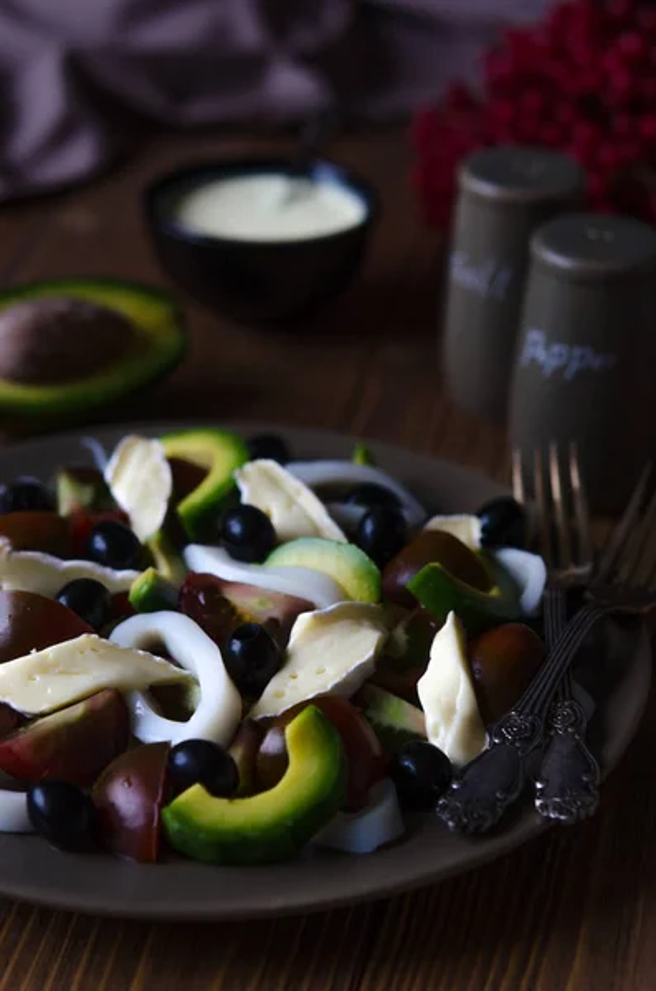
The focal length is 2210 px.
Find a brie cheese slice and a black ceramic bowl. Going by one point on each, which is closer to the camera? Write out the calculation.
Brie cheese slice: pixel (451, 697), depth ~ 70.4 cm
Black ceramic bowl: pixel (256, 261), depth ~ 100.5 cm
Compare the depths: 70.4 < 100.5
Answer: brie cheese slice
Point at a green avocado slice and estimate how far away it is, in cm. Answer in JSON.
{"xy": [270, 808], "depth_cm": 65.9}
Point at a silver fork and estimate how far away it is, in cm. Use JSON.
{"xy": [565, 572], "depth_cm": 80.8}
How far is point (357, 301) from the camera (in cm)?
110.4
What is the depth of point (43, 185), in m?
1.22
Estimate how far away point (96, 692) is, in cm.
70.4
